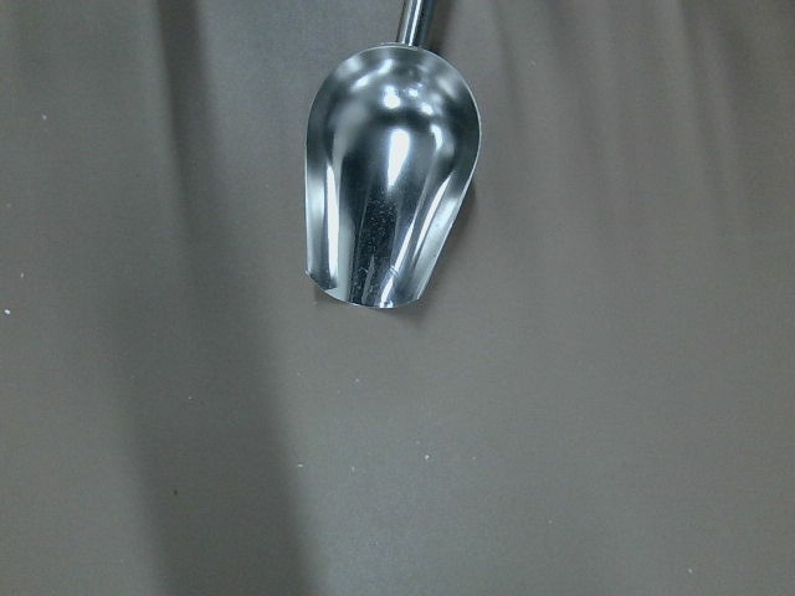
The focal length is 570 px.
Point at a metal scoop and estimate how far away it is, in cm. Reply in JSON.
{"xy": [393, 135], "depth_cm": 33.3}
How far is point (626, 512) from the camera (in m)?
0.369
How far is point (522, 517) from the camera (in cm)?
36.4
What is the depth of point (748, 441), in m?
0.374
